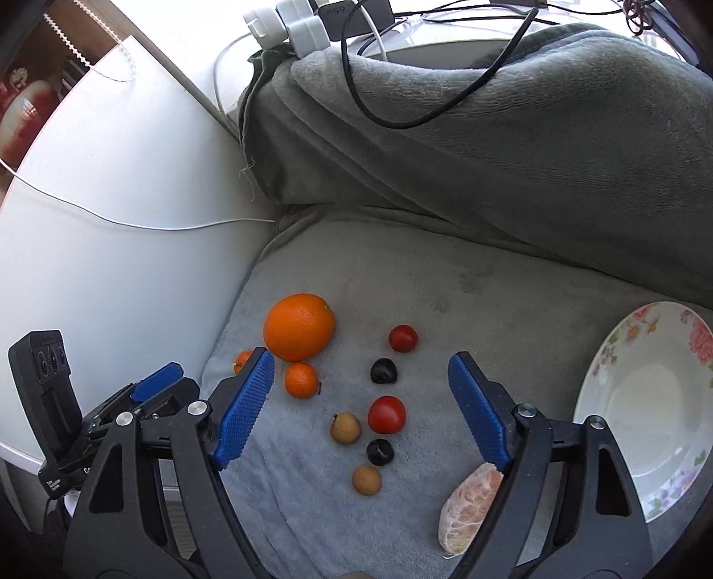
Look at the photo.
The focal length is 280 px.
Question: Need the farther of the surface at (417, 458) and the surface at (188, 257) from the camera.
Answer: The surface at (188, 257).

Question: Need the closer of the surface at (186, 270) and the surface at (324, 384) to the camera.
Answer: The surface at (324, 384).

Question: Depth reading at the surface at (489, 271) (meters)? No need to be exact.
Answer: 0.24 m.

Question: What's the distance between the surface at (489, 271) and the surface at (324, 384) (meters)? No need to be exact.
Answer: 0.19 m.

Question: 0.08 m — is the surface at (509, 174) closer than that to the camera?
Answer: No.

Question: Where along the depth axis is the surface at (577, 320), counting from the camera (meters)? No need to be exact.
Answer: 0.18 m.

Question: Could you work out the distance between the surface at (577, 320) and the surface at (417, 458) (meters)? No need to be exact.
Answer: 0.18 m.

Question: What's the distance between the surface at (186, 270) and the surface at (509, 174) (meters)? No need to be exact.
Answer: 0.37 m.

